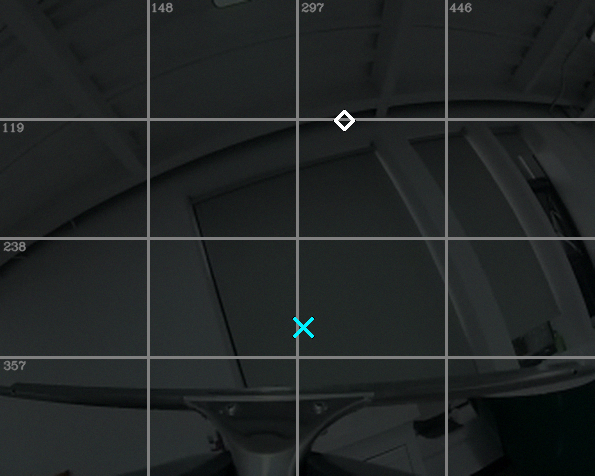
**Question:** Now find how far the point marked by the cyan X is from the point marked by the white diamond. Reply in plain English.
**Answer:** Measured in 3D, the distance from the point marked by the white diamond to the point marked by the cyan X is 5.7 ft.

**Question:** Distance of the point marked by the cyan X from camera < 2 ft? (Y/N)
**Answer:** N.

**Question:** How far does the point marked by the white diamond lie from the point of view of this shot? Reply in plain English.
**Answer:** From the viewpoint of this photo, the point marked by the white diamond is 7.6 ft away.

